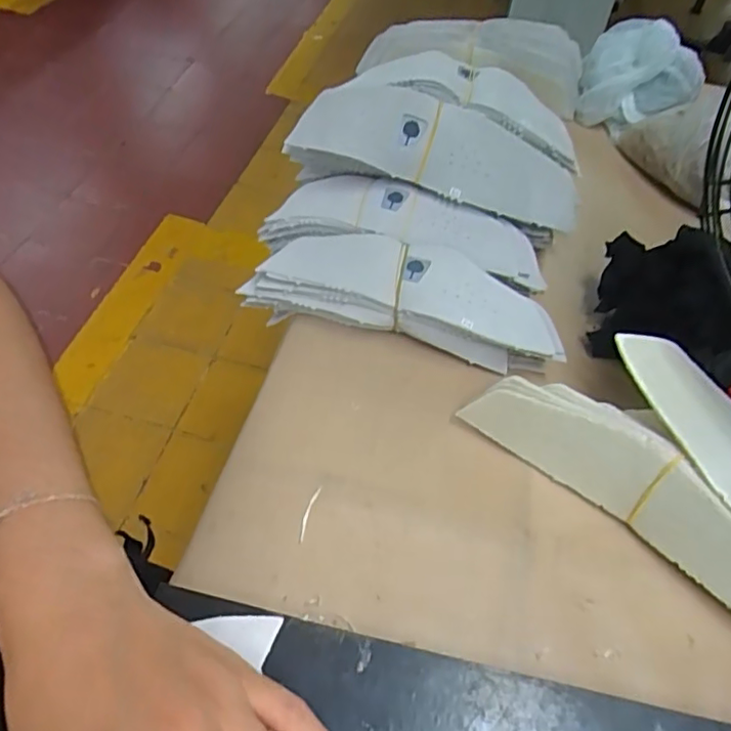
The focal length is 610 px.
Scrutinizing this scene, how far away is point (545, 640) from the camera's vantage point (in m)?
0.31

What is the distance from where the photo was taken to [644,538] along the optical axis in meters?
0.34

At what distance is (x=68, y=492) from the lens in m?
0.27

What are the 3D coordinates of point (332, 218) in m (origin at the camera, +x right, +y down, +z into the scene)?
(-0.024, -0.107, 0.442)

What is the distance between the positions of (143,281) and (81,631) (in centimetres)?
136.8

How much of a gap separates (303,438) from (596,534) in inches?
7.01

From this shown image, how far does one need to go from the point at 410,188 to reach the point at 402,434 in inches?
7.17

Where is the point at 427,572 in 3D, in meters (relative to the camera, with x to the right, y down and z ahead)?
(0.033, 0.111, 0.327)

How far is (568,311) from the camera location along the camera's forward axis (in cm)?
45.5

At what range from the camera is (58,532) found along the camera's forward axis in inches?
9.93

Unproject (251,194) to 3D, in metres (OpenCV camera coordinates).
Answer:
(-0.305, -0.459, 1.630)

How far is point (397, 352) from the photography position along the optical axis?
0.42 metres

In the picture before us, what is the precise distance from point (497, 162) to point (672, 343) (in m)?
0.18

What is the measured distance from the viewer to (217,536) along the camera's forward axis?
0.33 metres

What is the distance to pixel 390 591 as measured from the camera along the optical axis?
12.59 inches

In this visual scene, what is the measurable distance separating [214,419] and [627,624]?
3.256 ft

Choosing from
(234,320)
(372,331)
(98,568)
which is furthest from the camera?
(234,320)

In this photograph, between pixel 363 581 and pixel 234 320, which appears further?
pixel 234 320

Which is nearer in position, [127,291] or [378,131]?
[378,131]

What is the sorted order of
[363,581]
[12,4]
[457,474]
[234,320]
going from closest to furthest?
[363,581]
[457,474]
[234,320]
[12,4]

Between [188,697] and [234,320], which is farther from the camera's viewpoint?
[234,320]

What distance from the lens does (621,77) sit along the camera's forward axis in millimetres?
581

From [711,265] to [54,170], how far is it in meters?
1.66
